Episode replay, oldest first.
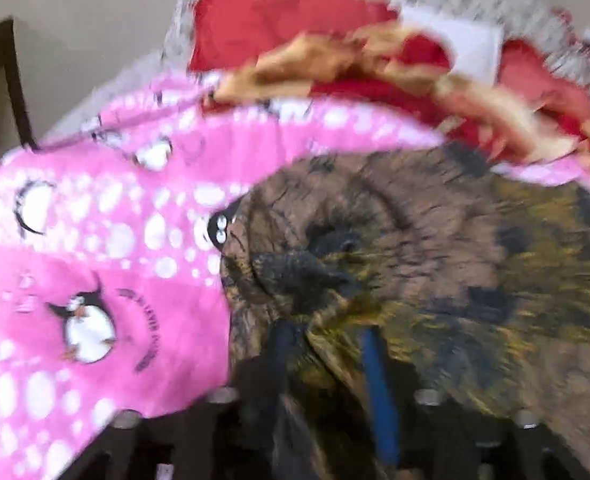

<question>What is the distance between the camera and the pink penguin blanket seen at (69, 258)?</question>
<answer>172 mm</answer>
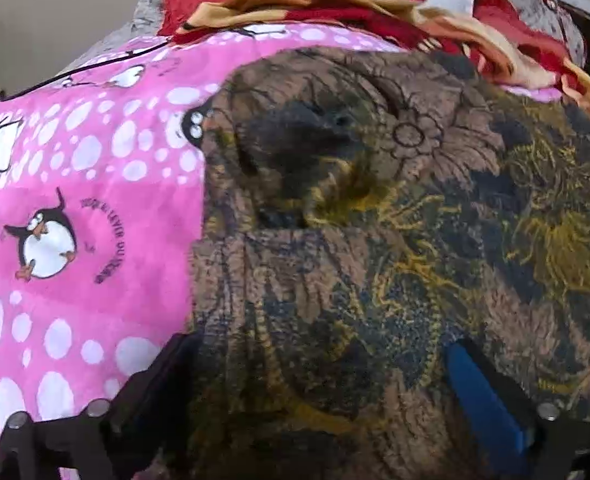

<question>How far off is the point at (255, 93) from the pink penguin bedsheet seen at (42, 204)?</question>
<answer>125 mm</answer>
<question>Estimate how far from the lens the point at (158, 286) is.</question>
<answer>121 mm</answer>
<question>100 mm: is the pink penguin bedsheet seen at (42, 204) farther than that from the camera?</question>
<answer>yes</answer>
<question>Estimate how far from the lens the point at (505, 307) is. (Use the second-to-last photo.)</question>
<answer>157 mm</answer>
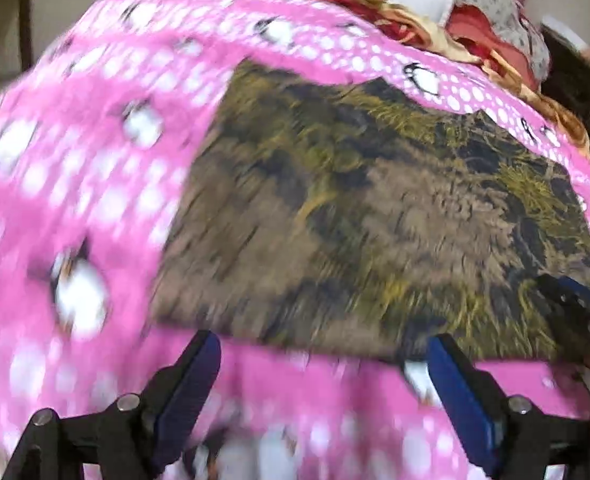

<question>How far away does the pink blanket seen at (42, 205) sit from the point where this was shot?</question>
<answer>151 mm</answer>
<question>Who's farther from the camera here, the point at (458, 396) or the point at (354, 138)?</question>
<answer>the point at (354, 138)</answer>
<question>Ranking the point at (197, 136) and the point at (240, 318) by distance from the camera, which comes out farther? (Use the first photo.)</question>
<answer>the point at (197, 136)</answer>
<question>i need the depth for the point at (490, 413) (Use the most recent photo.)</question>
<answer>61 mm</answer>
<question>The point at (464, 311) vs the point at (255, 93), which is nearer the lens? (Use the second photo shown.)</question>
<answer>the point at (464, 311)</answer>
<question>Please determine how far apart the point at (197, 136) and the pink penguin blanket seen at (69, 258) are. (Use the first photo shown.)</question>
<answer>127 mm</answer>
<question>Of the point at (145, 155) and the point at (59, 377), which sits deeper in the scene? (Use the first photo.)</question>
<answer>the point at (145, 155)</answer>
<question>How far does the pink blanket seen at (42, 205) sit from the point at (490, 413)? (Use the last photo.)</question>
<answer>227 mm</answer>
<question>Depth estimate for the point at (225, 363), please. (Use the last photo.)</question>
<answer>142 mm</answer>
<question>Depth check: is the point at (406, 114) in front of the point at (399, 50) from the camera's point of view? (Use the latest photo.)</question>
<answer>yes</answer>
